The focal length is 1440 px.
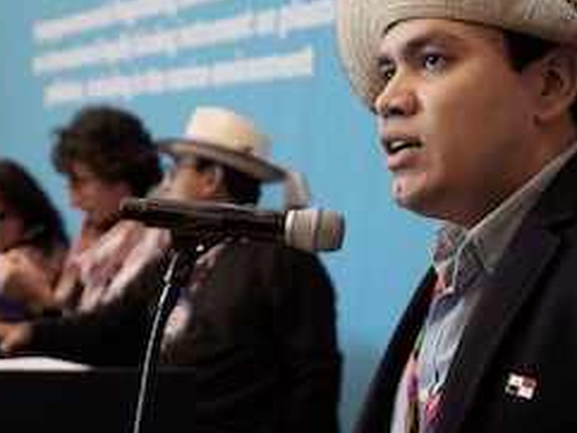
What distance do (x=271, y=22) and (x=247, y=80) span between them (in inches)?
6.6

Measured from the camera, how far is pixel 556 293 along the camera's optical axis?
1.10m

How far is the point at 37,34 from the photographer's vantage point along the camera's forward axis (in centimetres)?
523

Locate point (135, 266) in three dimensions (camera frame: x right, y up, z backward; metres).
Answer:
(-0.33, -0.11, -3.08)

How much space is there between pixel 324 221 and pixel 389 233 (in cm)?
175

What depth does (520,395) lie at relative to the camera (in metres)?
1.08

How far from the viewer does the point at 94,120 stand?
3334 millimetres

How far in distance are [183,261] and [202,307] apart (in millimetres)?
1558

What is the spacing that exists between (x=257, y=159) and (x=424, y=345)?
1.69 m

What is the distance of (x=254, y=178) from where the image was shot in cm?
296

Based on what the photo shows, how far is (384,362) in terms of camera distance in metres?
1.32

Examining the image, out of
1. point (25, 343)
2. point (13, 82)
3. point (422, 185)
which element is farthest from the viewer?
point (13, 82)

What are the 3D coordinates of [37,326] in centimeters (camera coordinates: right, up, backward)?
(-46, -20, -261)

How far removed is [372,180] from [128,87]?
1.51 meters

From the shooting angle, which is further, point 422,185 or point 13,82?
point 13,82

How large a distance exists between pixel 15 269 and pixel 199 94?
896 millimetres

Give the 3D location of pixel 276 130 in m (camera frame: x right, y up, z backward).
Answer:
(-0.03, 0.20, -3.37)

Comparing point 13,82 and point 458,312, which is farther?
point 13,82

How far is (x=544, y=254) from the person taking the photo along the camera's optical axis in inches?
44.4

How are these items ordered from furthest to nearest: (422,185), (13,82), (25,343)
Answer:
(13,82), (25,343), (422,185)

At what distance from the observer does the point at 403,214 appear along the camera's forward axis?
2.88 meters

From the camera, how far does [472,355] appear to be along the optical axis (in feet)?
3.69

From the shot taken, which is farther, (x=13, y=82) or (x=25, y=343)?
(x=13, y=82)
